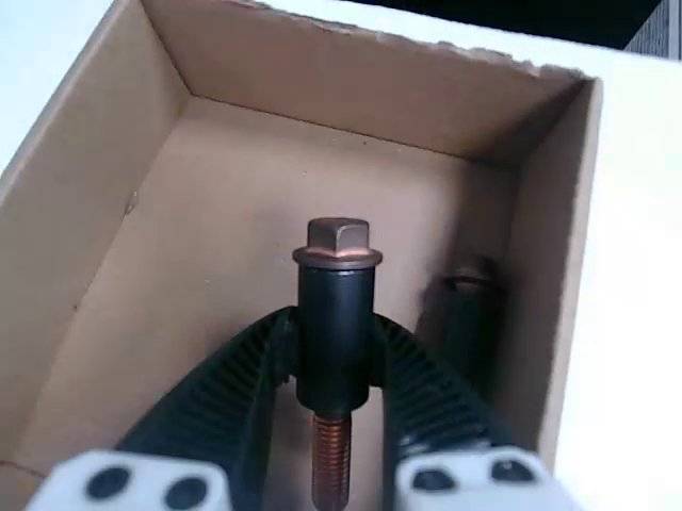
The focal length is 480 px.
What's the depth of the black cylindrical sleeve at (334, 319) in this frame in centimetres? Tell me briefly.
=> Maybe 11.9 cm.
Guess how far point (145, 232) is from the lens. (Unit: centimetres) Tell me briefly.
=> Roughly 18.9 cm from the viewpoint.
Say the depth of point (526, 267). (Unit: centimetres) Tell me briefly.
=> Maybe 15.5 cm.
